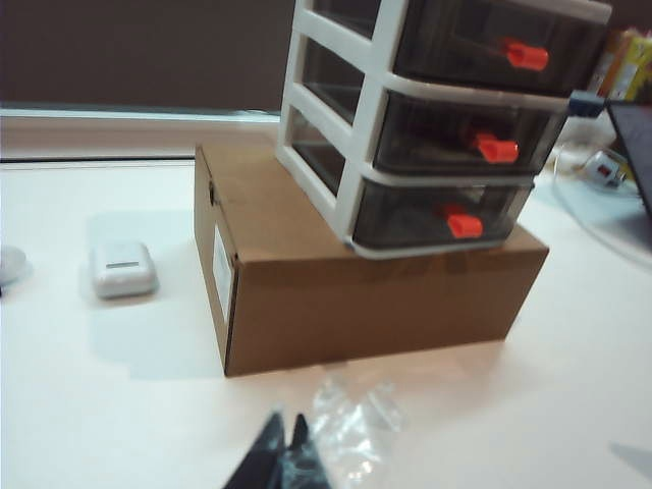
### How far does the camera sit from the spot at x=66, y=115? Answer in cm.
about 59.5 cm

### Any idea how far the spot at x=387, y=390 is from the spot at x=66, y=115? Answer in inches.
about 21.3 in

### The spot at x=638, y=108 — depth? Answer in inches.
about 24.9 in

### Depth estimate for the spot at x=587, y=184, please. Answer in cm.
about 80.1 cm

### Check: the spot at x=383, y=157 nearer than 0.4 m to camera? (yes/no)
yes

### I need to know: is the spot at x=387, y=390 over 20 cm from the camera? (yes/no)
yes

